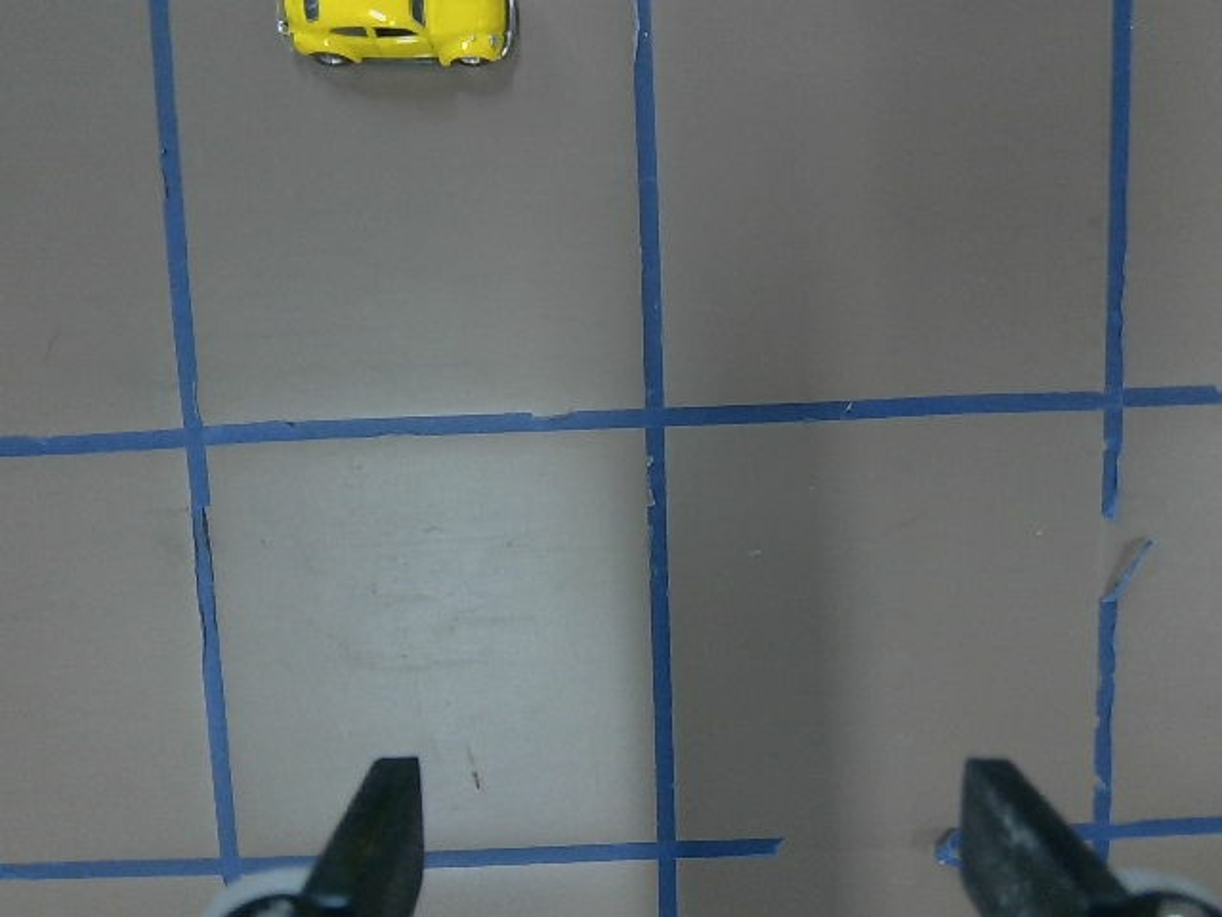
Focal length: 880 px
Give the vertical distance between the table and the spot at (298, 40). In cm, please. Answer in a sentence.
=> It's 2.0 centimetres up.
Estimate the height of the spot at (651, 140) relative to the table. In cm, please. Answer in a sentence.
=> Its height is 0.0 centimetres.
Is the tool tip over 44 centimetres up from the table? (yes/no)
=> No.
